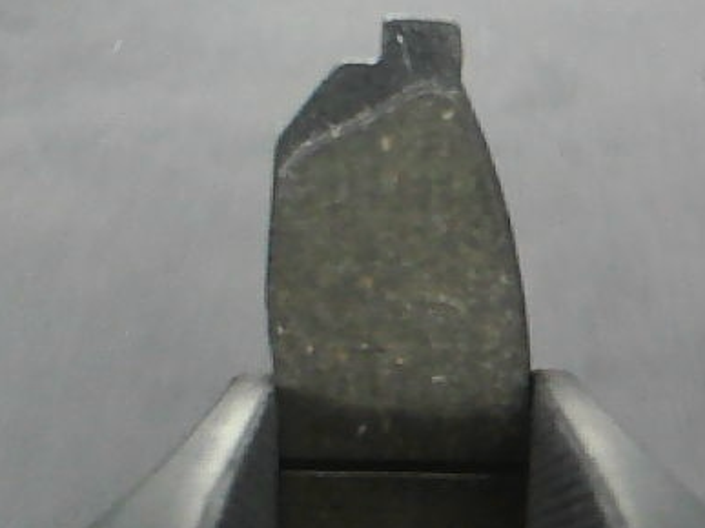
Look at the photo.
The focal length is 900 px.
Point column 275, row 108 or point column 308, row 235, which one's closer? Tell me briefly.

Closer: point column 308, row 235

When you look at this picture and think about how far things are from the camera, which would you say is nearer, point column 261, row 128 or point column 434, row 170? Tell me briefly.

The nearer one is point column 434, row 170.

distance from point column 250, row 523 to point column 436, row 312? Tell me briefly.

Straight line: 3 cm.

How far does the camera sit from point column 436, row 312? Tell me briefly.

Close to 12 cm.

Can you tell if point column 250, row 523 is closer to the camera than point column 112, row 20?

yes

